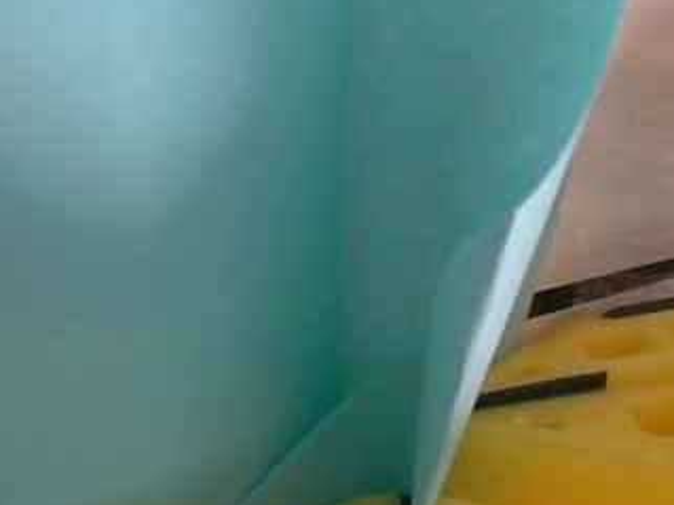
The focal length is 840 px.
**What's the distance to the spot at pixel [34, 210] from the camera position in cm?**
6.8cm or so.

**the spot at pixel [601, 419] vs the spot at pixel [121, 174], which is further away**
The spot at pixel [601, 419] is farther.

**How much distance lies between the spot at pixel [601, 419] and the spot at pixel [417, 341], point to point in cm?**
Roughly 2.5cm in a straight line.

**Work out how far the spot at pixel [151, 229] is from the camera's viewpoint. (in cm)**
Its depth is about 7.5cm.

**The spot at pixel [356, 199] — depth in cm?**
Roughly 9.0cm from the viewpoint.

